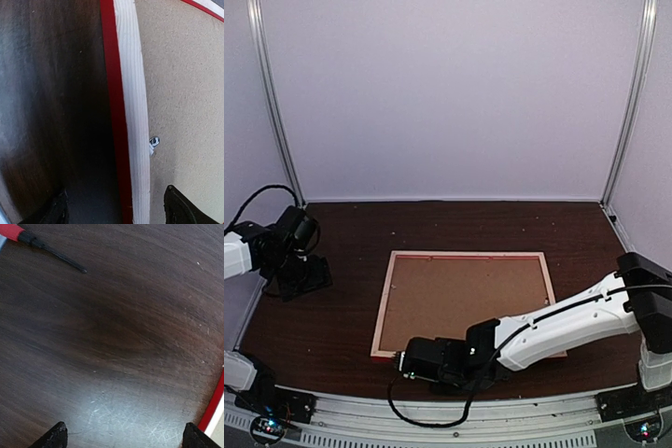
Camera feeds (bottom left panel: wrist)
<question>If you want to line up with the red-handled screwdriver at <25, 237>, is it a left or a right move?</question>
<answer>Looks like left.</answer>
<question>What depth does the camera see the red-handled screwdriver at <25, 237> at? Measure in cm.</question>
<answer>Close to 15.9 cm.</answer>
